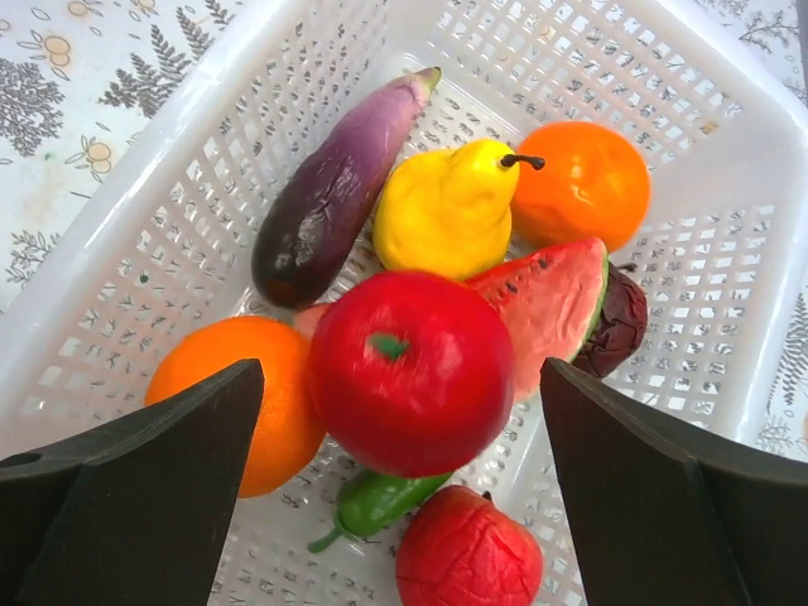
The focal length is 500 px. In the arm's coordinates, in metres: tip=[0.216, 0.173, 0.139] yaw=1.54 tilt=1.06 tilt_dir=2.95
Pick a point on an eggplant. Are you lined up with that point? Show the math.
Eggplant: at (316, 220)
Going straight down, the gripper lands at: (389, 373)
Error right in the image ≈ -0.020 m
Error up in the image ≈ 0.072 m
Image right, in the arm's axes = (cos(yaw), sin(yaw)) = (cos(1.54), sin(1.54)) = (0.031, 1.000)
Image up, in the arm's axes = (-sin(yaw), cos(yaw)) = (-1.000, 0.031)
Move = error right · image right + error up · image up = -0.020 · (0.031, 1.000) + 0.072 · (-1.000, 0.031) = (-0.073, -0.018) m
Target = tip + move = (0.216, 0.173) + (-0.073, -0.018) = (0.143, 0.155) m
Length of the move = √((-0.073)² + (-0.018)²) = 0.075 m
Lined up (within 0.02 m)? 0.075 ≥ 0.02, so no
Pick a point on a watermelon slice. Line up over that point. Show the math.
Watermelon slice: at (548, 293)
Going straight down, the gripper lands at: (389, 373)
Error right in the image ≈ 0.088 m
Error up in the image ≈ 0.041 m
Image right, in the arm's axes = (cos(yaw), sin(yaw)) = (cos(1.54), sin(1.54)) = (0.031, 1.000)
Image up, in the arm's axes = (-sin(yaw), cos(yaw)) = (-1.000, 0.031)
Move = error right · image right + error up · image up = 0.088 · (0.031, 1.000) + 0.041 · (-1.000, 0.031) = (-0.038, 0.089) m
Target = tip + move = (0.216, 0.173) + (-0.038, 0.089) = (0.178, 0.262) m
Length of the move = √((-0.038)² + 0.089²) = 0.097 m
Lined up to begin with (within 0.02 m)? 0.097 ≥ 0.02, so no
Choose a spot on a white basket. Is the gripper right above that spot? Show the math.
White basket: at (149, 265)
Going straight down, the gripper lands at: (389, 373)
Error right in the image ≈ -0.080 m
Error up in the image ≈ 0.039 m
Image right, in the arm's axes = (cos(yaw), sin(yaw)) = (cos(1.54), sin(1.54)) = (0.031, 1.000)
Image up, in the arm's axes = (-sin(yaw), cos(yaw)) = (-1.000, 0.031)
Move = error right · image right + error up · image up = -0.080 · (0.031, 1.000) + 0.039 · (-1.000, 0.031) = (-0.041, -0.079) m
Target = tip + move = (0.216, 0.173) + (-0.041, -0.079) = (0.175, 0.094) m
Length of the move = √((-0.041)² + (-0.079)²) = 0.089 m
Lined up (within 0.02 m)? 0.089 ≥ 0.02, so no
